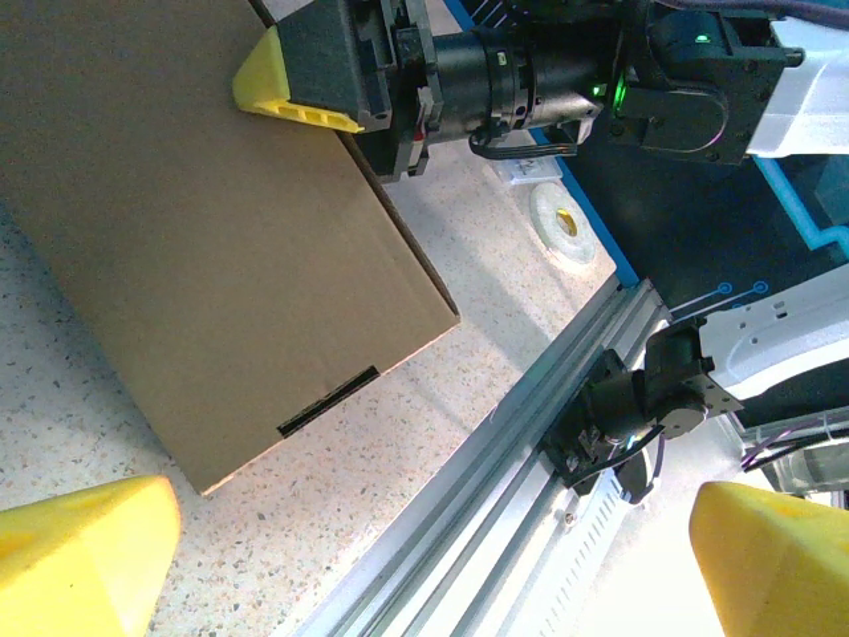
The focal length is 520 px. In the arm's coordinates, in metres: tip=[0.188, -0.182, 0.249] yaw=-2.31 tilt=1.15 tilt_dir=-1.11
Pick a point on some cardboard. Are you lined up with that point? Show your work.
Cardboard: pixel (246, 275)
Spot straight below the gripper: (133, 579)
Error right in the image ~ -0.005 m, after correcting for the viewing angle (in raw pixels, the point is right of the landing spot)
Error up in the image ~ 0.129 m
Image right, in the arm's axes = (cos(yaw), sin(yaw)) = (cos(-2.31), sin(-2.31)) = (-0.674, -0.739)
Image up, in the arm's axes = (-sin(yaw), cos(yaw)) = (0.739, -0.674)
Move = error right * image right + error up * image up = -0.005 * (-0.674, -0.739) + 0.129 * (0.739, -0.674) = (0.099, -0.083) m
New position = tip + move = (0.188, -0.182) + (0.099, -0.083) = (0.287, -0.265) m
Length of the move = sqrt(0.099**2 + (-0.083)**2) = 0.129 m
Lined up (within 0.02 m)? 0.129 >= 0.02, so no
